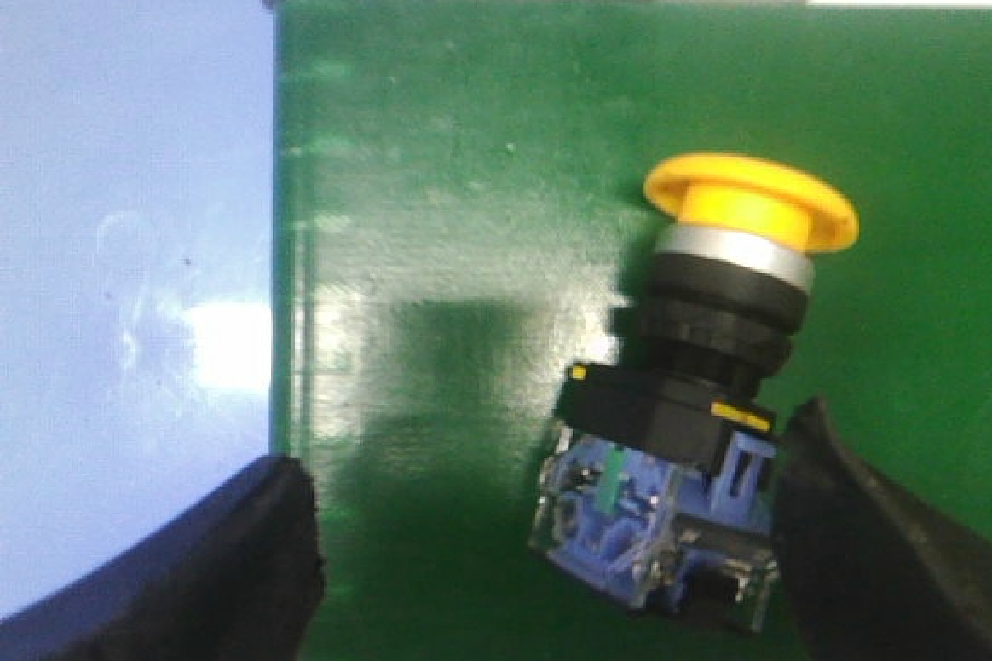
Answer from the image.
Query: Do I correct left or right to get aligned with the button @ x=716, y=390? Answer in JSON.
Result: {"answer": "right"}
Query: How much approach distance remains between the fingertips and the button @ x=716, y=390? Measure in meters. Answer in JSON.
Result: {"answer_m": 0.028}
